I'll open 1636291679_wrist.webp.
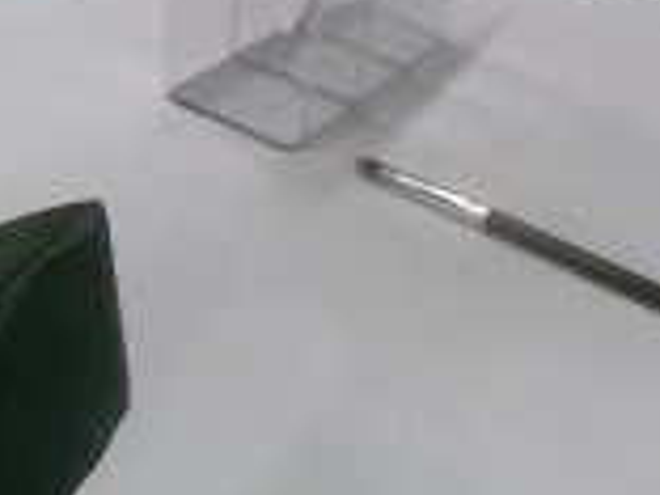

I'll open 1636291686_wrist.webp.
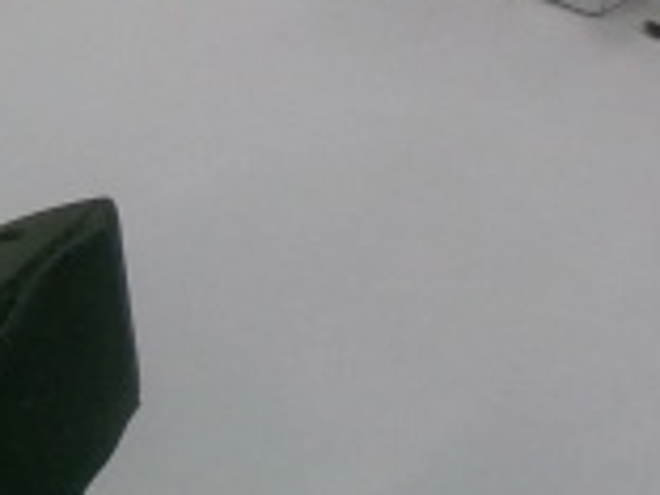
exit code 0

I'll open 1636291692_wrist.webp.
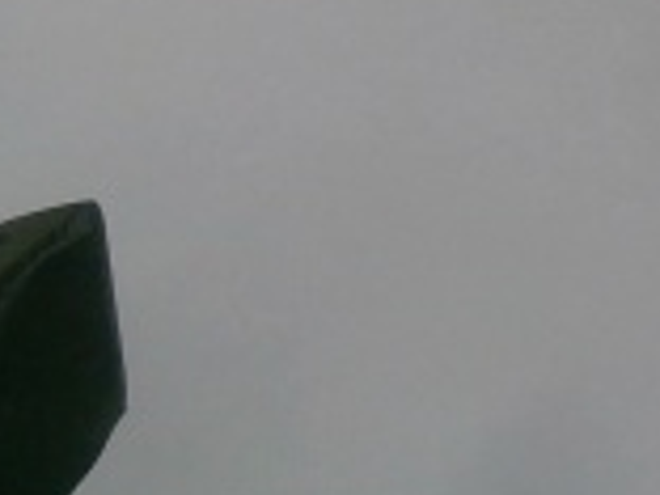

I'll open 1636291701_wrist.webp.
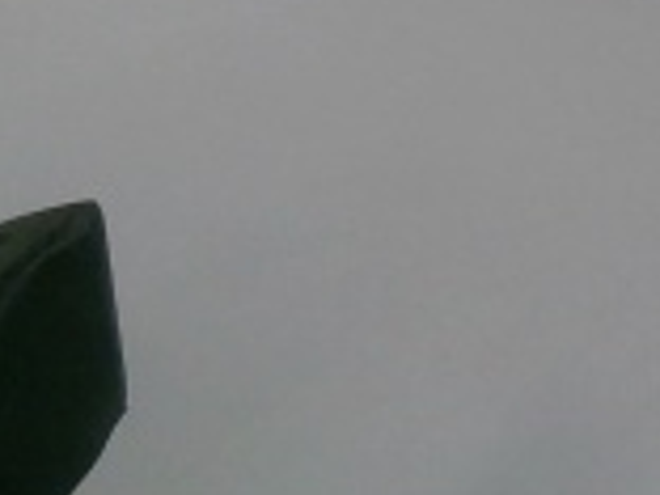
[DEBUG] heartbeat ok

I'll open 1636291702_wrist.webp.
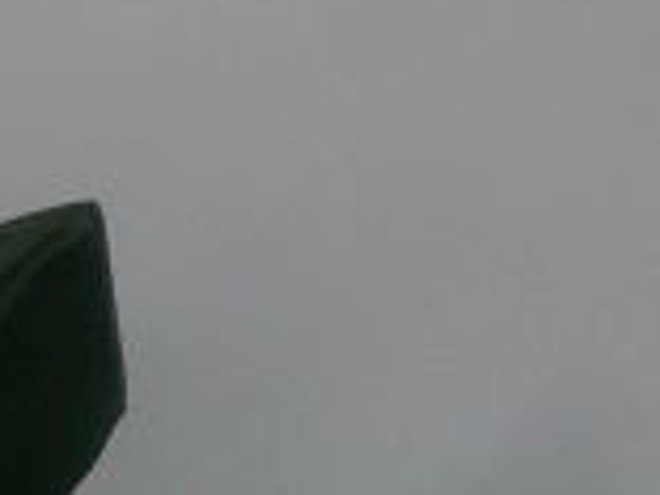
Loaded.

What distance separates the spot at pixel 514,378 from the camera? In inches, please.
approximately 7.3 inches

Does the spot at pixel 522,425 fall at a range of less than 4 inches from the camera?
no

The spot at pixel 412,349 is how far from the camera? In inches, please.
approximately 7.6 inches

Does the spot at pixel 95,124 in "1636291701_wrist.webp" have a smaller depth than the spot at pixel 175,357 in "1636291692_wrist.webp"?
no

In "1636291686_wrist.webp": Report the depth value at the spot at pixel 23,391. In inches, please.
approximately 3.1 inches

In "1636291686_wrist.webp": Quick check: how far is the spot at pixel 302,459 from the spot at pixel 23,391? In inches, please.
approximately 5.7 inches

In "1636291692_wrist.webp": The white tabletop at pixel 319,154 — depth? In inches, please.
approximately 10.9 inches

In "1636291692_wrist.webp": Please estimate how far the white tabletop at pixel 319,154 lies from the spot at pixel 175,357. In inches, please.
approximately 3.4 inches

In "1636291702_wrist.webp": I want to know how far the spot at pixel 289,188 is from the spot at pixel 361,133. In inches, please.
approximately 1.2 inches

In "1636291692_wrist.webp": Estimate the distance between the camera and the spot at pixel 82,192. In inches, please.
approximately 10.5 inches

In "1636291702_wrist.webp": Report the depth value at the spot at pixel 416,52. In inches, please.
approximately 11.3 inches

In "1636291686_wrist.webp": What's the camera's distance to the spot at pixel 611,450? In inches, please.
approximately 8.5 inches

